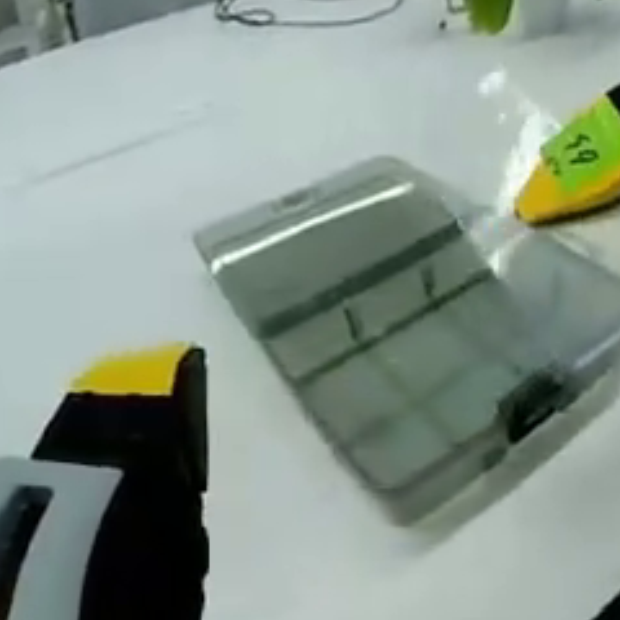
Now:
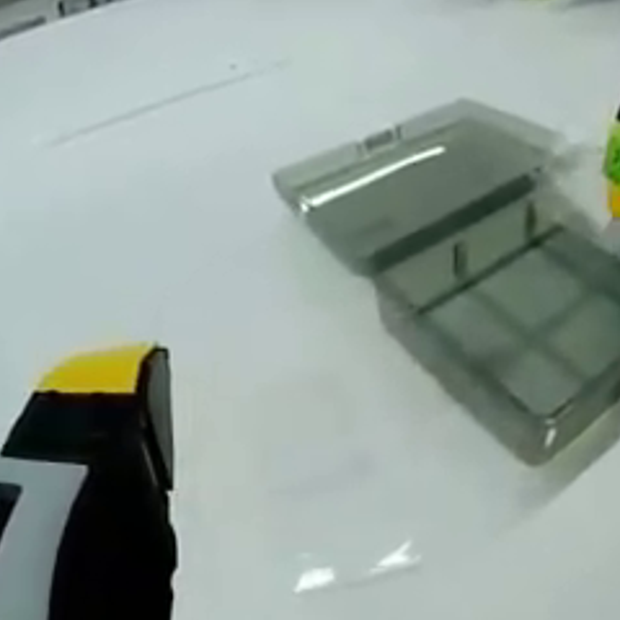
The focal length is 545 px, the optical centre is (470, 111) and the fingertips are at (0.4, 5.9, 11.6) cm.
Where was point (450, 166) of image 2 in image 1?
[360, 225]
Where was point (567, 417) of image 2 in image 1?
[425, 487]
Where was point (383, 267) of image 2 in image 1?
[277, 332]
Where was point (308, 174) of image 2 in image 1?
[225, 232]
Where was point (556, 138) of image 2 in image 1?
[465, 197]
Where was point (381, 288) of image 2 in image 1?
[270, 353]
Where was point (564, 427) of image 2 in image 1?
[426, 495]
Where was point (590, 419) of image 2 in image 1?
[460, 486]
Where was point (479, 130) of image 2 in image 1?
[393, 188]
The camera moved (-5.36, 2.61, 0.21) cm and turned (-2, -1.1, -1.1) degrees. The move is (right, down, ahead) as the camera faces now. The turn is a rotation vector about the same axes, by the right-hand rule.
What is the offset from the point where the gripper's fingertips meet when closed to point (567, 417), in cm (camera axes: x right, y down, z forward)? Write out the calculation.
Match in image 1: (425, 487)
Lens distortion: too large to triangulate
Depth by eye: about 17.3 cm
Right of the camera: about 3.5 cm
Down from the camera: about 11.1 cm
From the fingertips = (right, down, depth) - fingertips = (3.5, 11.1, 17.3) - (0.4, 5.9, 11.6) = (3.1, 5.2, 5.7) cm
Would the fingertips close on that exact spot? no
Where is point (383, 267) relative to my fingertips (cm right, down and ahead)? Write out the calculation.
Match in image 1: (277, 332)
Lens distortion: too large to triangulate
Depth by eye: about 24.6 cm
Right of the camera: about -4.1 cm
Down from the camera: about 7.3 cm
From the fingertips = (right, down, depth) - fingertips = (-4.1, 7.3, 24.6) - (0.4, 5.9, 11.6) = (-4.5, 1.4, 13.0) cm
Would the fingertips close on that exact spot? no
